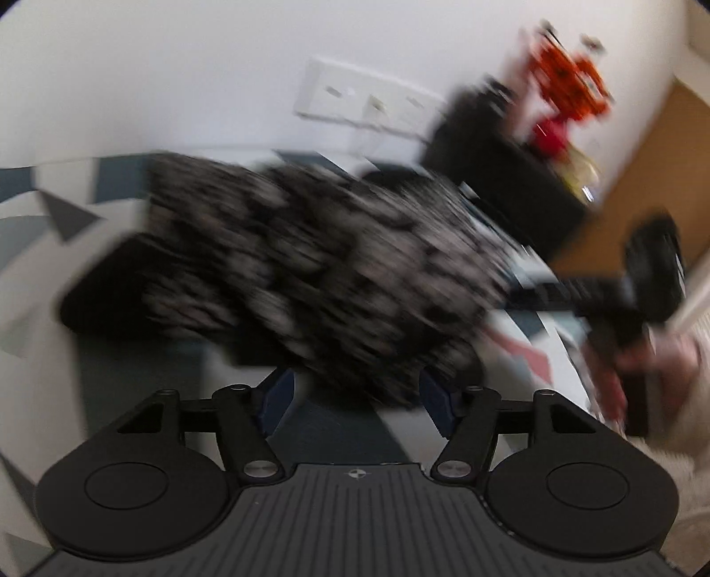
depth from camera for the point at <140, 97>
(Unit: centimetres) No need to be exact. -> Approximately 29 centimeters
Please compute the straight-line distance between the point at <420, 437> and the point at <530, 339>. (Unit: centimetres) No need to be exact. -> Approximately 23 centimeters
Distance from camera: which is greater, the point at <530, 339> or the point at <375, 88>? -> The point at <375, 88>
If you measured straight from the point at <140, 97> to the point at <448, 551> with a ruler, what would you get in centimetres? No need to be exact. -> Approximately 47 centimeters
